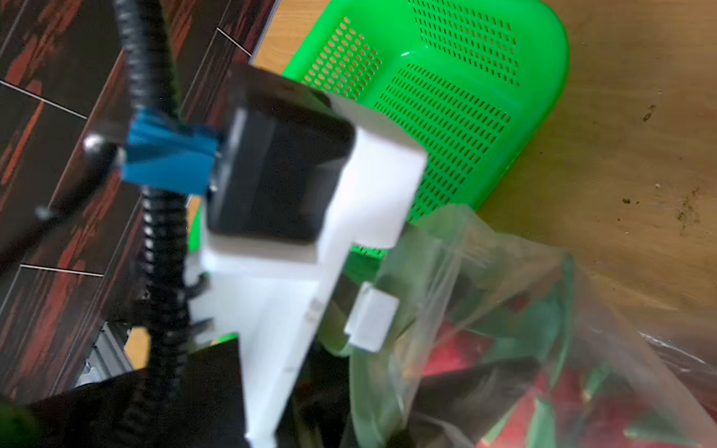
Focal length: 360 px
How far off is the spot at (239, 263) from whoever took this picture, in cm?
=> 7.9
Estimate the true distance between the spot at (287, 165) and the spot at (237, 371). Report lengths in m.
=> 0.071
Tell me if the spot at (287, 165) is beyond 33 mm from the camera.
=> Yes.
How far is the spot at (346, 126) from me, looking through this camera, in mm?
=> 78
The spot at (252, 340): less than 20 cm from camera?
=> Yes.
